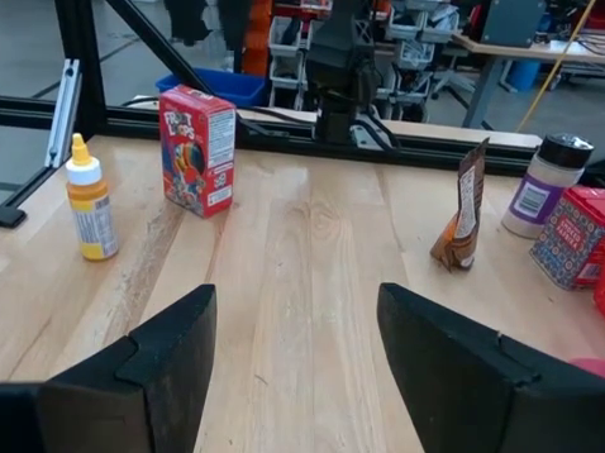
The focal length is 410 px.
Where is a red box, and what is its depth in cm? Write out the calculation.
Position in the image: (196, 115)
Edge pixels: (197, 90), (197, 214)
Span in pixels = 214 − 90 = 124 px
Actual span ≈ 13.0 cm
Depth = focal length × actual span ÷ span in pixels = 410 × 13.0 ÷ 124 = 43.0 cm
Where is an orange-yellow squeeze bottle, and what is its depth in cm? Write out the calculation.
Position in the image: (86, 187)
Edge pixels: (75, 134), (103, 259)
Span in pixels = √((103 − 75)² + (259 − 134)²) = 128 px
Actual span ≈ 11.6 cm
Depth = focal length × actual span ÷ span in pixels = 410 × 11.6 ÷ 128 = 37.2 cm
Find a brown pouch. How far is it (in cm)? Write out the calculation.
Position in the image: (455, 246)
Edge pixels: (449, 268), (473, 149)
Span in pixels = √((473 − 449)² + (268 − 149)²) = 121 px
Actual span ≈ 11.9 cm
Depth = focal length × actual span ÷ span in pixels = 410 × 11.9 ÷ 121 = 40.3 cm
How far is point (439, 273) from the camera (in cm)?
40.5
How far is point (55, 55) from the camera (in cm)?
338.9
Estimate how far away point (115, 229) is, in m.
0.430
